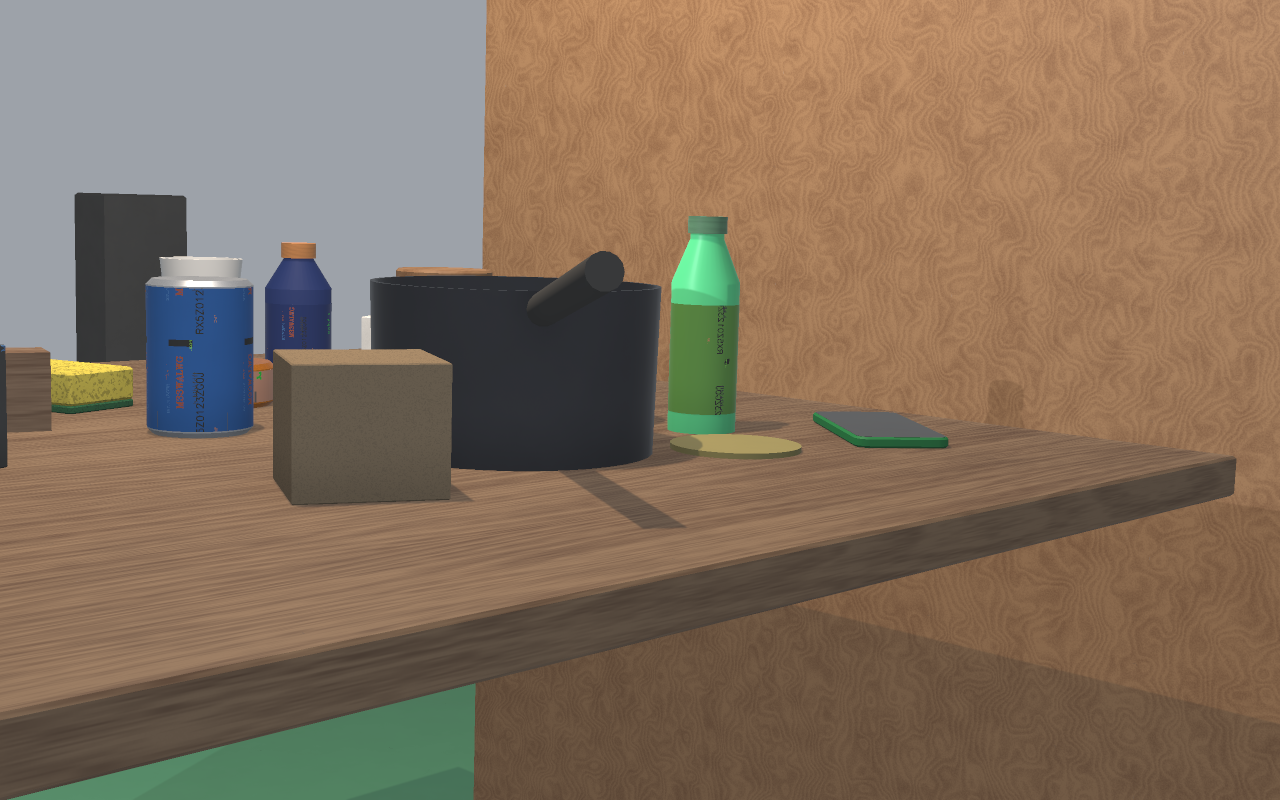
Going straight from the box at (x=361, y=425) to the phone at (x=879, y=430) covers 45 cm.
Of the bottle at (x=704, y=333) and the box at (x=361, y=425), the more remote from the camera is the bottle.
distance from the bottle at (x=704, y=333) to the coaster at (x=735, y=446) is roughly 11 cm
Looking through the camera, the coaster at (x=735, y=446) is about 113 cm away.
